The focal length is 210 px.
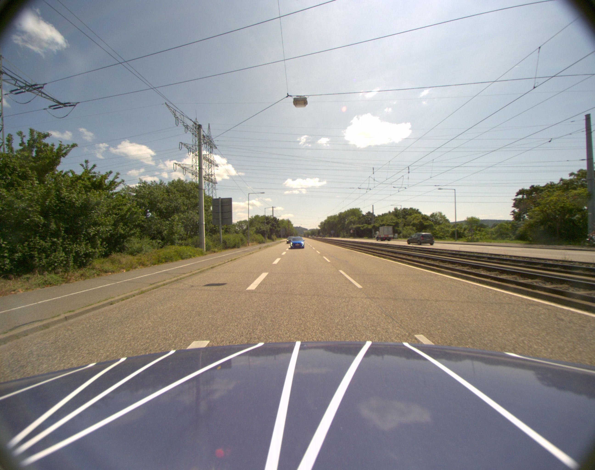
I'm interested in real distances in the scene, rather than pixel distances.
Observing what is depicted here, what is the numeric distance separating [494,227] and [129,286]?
135 feet

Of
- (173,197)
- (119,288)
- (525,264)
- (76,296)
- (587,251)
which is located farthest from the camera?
(173,197)

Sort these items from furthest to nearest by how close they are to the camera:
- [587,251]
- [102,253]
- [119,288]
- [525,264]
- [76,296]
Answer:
1. [587,251]
2. [525,264]
3. [102,253]
4. [119,288]
5. [76,296]

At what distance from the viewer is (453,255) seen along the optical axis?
14360mm

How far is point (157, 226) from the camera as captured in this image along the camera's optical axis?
23.0 m

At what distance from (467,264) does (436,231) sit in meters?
38.3

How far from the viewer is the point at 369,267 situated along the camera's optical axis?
32.7 ft

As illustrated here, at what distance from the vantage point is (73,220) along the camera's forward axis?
7584mm

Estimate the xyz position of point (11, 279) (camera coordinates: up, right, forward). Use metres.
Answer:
(-1.30, -8.90, 6.48)

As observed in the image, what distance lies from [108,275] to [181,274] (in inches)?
107

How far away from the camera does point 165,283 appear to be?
7.67 metres

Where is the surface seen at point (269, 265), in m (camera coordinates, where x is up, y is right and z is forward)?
(-1.66, -1.69, 12.19)

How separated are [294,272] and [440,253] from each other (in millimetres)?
12517

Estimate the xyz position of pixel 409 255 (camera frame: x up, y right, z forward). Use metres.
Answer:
(-1.26, 7.65, 14.38)

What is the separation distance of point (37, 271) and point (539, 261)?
20.1 metres

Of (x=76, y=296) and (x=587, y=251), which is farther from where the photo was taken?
(x=587, y=251)

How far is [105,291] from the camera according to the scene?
6.53m

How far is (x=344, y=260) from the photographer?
12.8 meters

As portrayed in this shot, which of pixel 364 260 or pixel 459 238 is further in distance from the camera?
pixel 459 238

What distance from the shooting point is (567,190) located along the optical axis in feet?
71.6

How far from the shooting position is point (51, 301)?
5557 millimetres

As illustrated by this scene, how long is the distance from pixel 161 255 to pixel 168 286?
5.79 m
